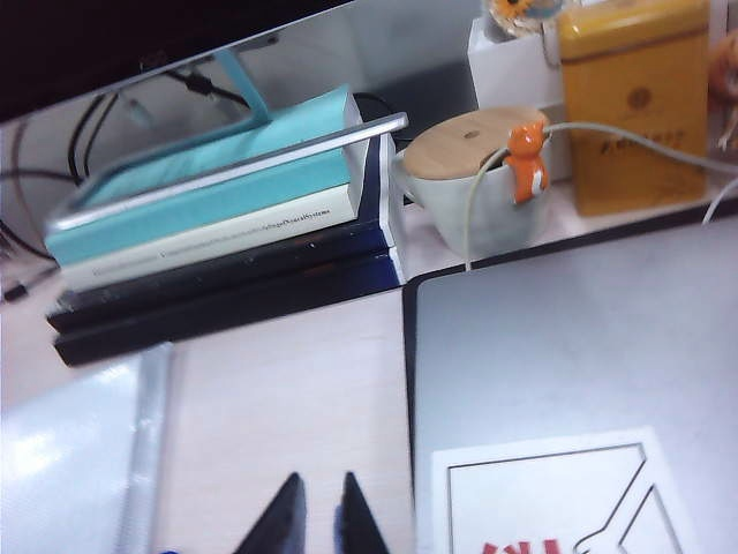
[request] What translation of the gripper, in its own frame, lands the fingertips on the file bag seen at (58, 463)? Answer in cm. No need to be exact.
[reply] 20 centimetres to the left, 20 centimetres down, 16 centimetres forward
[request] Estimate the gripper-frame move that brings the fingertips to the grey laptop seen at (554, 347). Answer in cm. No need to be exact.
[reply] 10 centimetres to the right, 9 centimetres down, 15 centimetres forward
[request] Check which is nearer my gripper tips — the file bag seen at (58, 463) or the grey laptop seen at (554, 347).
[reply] the grey laptop
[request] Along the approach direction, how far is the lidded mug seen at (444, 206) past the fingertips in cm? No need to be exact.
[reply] approximately 27 centimetres
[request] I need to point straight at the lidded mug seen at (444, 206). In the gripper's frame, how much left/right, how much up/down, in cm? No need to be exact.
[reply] 5 centimetres to the right, 7 centimetres down
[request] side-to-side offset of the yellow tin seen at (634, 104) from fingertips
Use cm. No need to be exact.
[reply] 17 centimetres to the right
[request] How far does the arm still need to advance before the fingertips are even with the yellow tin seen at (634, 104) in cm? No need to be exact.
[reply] approximately 28 centimetres
